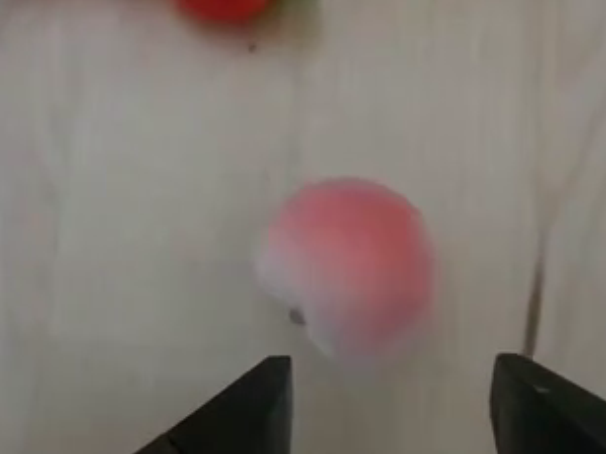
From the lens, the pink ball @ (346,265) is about 101 mm away.
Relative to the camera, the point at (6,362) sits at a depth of 124 mm.
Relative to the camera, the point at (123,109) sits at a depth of 136 mm.
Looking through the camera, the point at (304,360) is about 123 mm away.
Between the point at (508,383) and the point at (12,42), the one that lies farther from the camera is the point at (12,42).
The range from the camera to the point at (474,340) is 124 mm.
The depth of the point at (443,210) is 130 mm.
